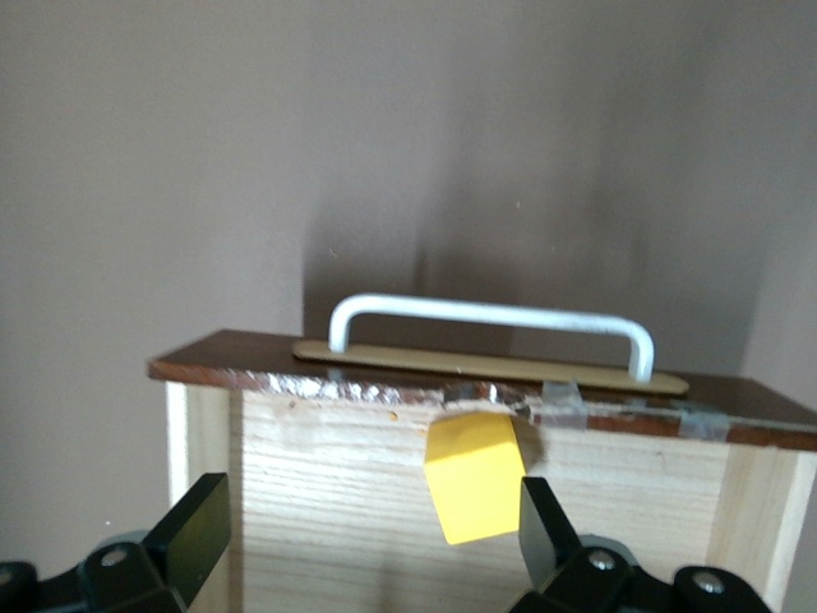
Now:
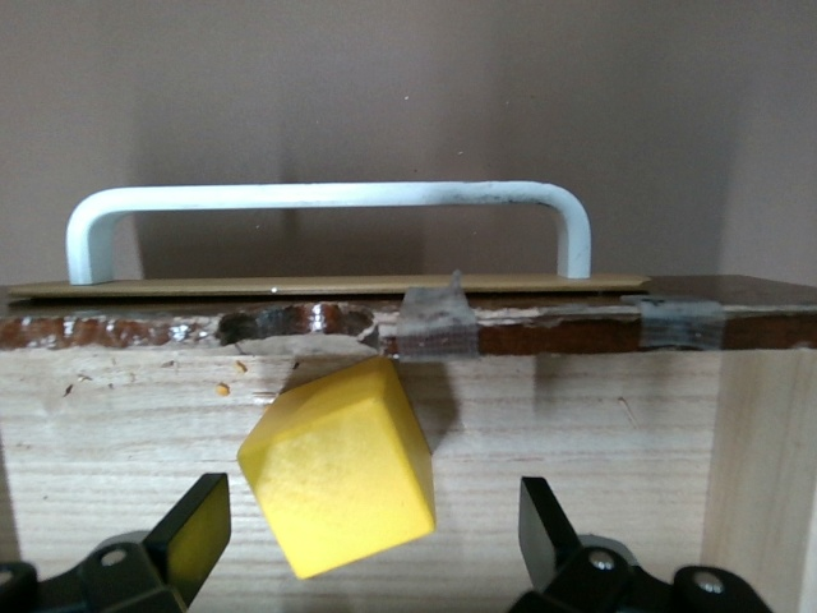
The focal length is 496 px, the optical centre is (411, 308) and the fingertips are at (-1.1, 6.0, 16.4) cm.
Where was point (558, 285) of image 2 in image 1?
[630, 385]
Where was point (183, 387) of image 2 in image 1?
[366, 412]
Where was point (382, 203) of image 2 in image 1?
[528, 324]
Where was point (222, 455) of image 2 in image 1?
[385, 459]
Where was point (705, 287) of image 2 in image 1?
[722, 396]
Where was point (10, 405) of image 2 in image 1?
[253, 410]
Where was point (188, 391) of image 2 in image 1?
[369, 415]
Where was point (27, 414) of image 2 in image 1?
[262, 417]
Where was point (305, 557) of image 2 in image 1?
[454, 531]
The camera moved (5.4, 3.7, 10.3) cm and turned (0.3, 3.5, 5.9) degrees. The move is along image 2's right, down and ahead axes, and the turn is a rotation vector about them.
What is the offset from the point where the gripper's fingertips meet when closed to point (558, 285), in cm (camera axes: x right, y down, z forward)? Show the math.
In image 1: (630, 385)
Lens distortion: small
Without the rotation = (630, 385) rotated by (-0.3, -3.5, -5.9) degrees = (602, 365)
Parallax in y = 365 − 285 = 80 px
Pixels from centre = 365 − 308 = 57 px
Depth = (focal length × move down − pixels from centre × move ahead) ÷ parallax = (496 × 3.7 − 57 × 10.3) ÷ 80 = (1835.2 − 587.1) ÷ 80 = 1248.1 ÷ 80 = 15.6 cm
Right of the camera = (x − centre x) × depth ÷ focal length = (558 − 411) × 15.6 ÷ 496 = 4.6 cm
Down from the camera = (y − centre y) × depth ÷ focal length = (285 − 308) × 15.6 ÷ 496 = -0.7 cm
From the fingertips = (right, down, depth) − fingertips = (4.6, -0.7, 15.6) − (-1.1, 6.0, 16.4) = (5.7, -6.7, -0.8) cm
Would closing now pinch that exact spot? no
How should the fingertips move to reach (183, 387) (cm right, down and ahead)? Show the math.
In image 1: (366, 412)
Lens distortion: small
Without the rotation = (366, 412) rotated by (-0.3, -3.5, -5.9) degrees = (346, 421)
Parallax in x = 346 − 183 = 163 px
Pixels from centre = 346 − 411 = -65 px
Depth = (focal length × move right − pixels from centre × move ahead) ÷ parallax = (496 × 5.4 − (-65) × 10.3) ÷ 163 = (2678.4 − (-669.5)) ÷ 163 = 3347.9 ÷ 163 = 20.5 cm
Right of the camera = (x − centre x) × depth ÷ focal length = (183 − 411) × 20.5 ÷ 496 = -9.4 cm
Down from the camera = (y − centre y) × depth ÷ focal length = (387 − 308) × 20.5 ÷ 496 = 3.3 cm
From the fingertips = (right, down, depth) − fingertips = (-9.4, 3.3, 20.5) − (-1.1, 6.0, 16.4) = (-8.3, -2.7, 4.1) cm
Would closing now pinch that exact spot? no
